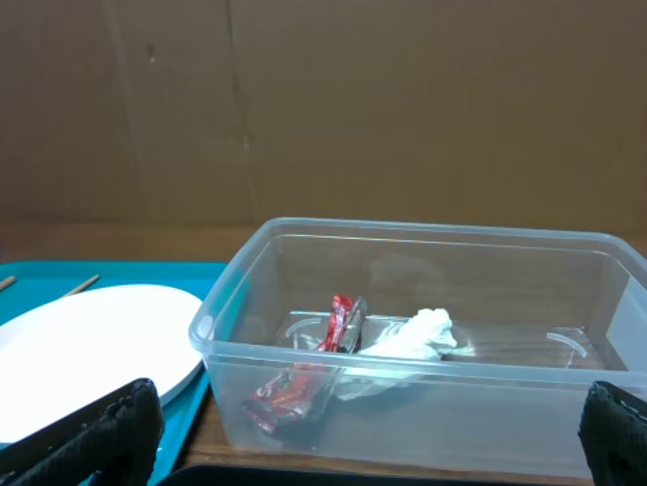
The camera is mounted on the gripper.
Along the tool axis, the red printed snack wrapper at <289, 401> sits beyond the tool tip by 13.3 centimetres.
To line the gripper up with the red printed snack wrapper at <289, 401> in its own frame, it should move 5.0 centimetres to the left and 13.0 centimetres down.
